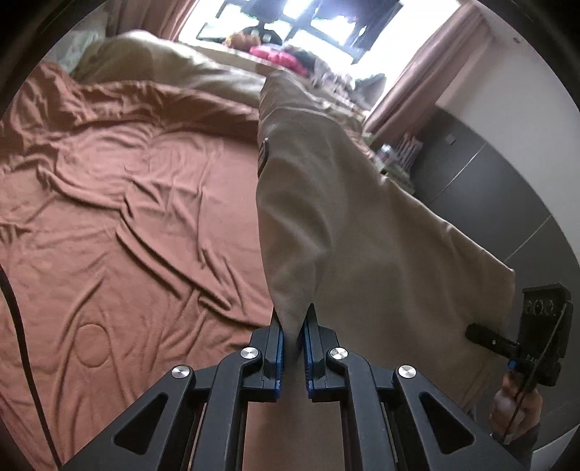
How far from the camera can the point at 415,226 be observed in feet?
0.545

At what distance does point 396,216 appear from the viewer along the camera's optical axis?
0.170 metres

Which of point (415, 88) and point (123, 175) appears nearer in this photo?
point (123, 175)

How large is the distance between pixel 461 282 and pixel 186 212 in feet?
1.288

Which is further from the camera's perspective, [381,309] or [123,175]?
[123,175]

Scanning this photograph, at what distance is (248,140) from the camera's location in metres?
0.591

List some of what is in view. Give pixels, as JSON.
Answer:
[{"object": "beige garment", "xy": [326, 217]}]

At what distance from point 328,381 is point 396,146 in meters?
1.834

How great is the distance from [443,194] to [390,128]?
0.622 meters

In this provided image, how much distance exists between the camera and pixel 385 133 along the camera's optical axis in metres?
1.358

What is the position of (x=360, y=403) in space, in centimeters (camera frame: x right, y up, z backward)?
(2.0, -4.3, -5.0)

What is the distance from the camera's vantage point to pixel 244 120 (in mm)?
570

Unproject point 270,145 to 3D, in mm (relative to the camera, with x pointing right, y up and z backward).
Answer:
(-14, 69, -134)

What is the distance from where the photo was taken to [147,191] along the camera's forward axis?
1.087 ft

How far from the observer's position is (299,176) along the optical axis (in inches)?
4.91

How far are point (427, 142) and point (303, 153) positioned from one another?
188.8 centimetres

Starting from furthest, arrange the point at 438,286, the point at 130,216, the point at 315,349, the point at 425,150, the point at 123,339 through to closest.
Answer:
1. the point at 425,150
2. the point at 130,216
3. the point at 123,339
4. the point at 438,286
5. the point at 315,349

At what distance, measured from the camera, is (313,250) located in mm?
114
